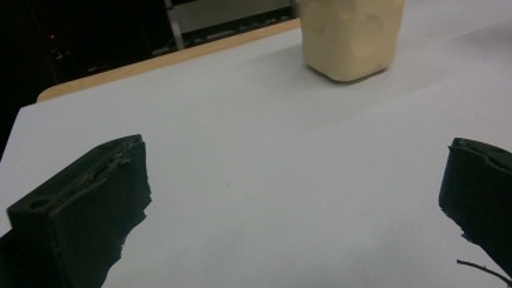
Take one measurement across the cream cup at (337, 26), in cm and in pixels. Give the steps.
True span ≈ 9.7 cm
Edge pixels: (302, 26), (399, 26)
Span in pixels = 399 - 302 = 97 px
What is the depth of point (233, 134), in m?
0.269
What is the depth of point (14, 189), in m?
0.243
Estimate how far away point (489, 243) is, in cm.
7.6
